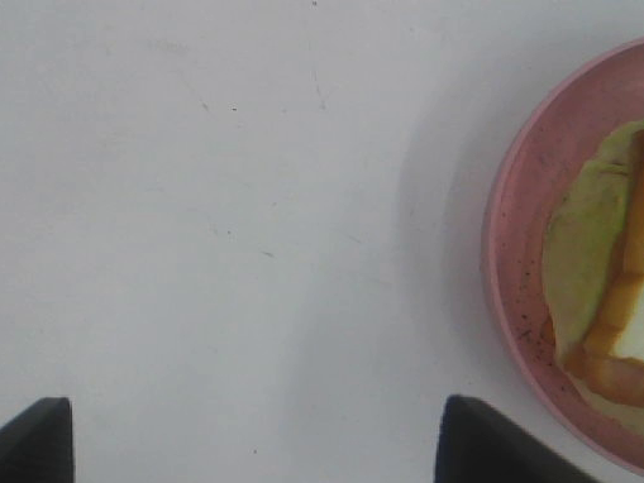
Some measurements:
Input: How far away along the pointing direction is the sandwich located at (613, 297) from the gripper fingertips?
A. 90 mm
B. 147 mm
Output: B
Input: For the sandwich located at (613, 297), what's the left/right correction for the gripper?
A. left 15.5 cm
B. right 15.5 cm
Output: B
